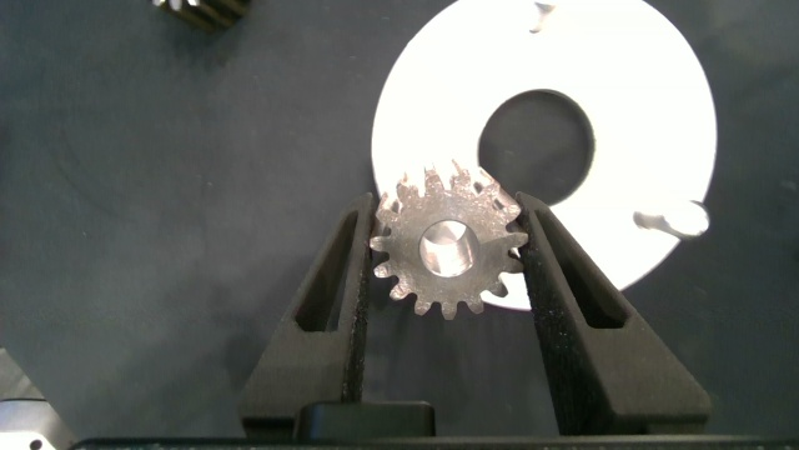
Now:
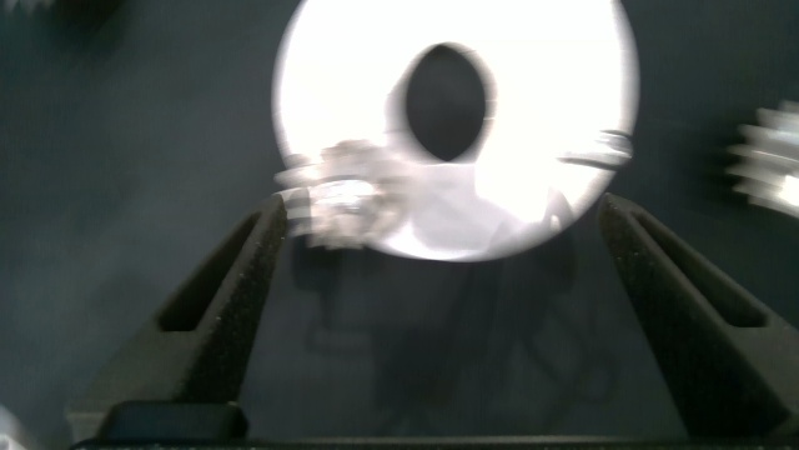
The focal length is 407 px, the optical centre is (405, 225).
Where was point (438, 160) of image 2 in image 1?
hidden
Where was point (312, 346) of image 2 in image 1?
[363, 379]
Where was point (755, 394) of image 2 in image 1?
on the gripper
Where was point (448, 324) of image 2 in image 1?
[505, 368]
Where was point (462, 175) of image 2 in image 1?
hidden
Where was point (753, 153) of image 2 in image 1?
out of view
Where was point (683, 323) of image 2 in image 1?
on the gripper
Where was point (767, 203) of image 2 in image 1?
out of view
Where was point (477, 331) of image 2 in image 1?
[534, 379]
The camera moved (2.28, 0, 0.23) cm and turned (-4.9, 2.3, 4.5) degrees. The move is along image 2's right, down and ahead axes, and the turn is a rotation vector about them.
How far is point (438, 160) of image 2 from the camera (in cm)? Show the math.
Match in image 1: hidden, so can't triangulate
Estimated depth ≈ 17.4 cm
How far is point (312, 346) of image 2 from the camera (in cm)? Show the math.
Match in image 1: (363, 379)
Lens distortion: small
Without the rotation = (363, 379) rotated by (4.9, -2.3, -4.5) degrees = (358, 344)
Parallax in x = 358 − 312 = 46 px
Pixels from centre = 358 − 405 = -47 px
Depth = (focal length × move right − pixels from centre × move ahead) / parallax = (407 × 2.28 − (-47) × 0.23) / 46 = (927.96 − (-10.81)) / 46 = 938.77 / 46 = 20.4 cm
